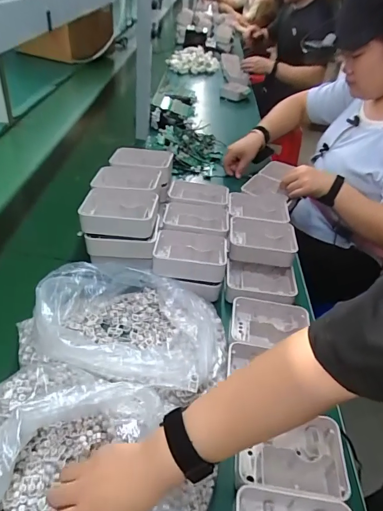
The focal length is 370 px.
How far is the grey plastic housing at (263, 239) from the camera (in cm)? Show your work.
Edge pixels: (229, 239), (298, 247)
Physical size ≈ 13.7 cm
Size in pixels = √((298 − 229)² + (247 − 239)²) = 69 px
Distance = focal length × physical size ÷ size in pixels = 370 × 13.7 ÷ 69 = 73.5 cm
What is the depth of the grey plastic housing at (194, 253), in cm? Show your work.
Edge pixels: (153, 251), (227, 260)
Physical size ≈ 13.3 cm
Size in pixels = √((227 − 153)² + (260 − 251)²) = 75 px
Distance = focal length × physical size ÷ size in pixels = 370 × 13.3 ÷ 75 = 65.6 cm
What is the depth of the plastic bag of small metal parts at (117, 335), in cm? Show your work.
Edge pixels: (34, 308), (226, 341)
Physical size ≈ 29.2 cm
Size in pixels = √((226 − 34)² + (341 − 308)²) = 195 px
Distance = focal length × physical size ÷ size in pixels = 370 × 29.2 ÷ 195 = 55.4 cm
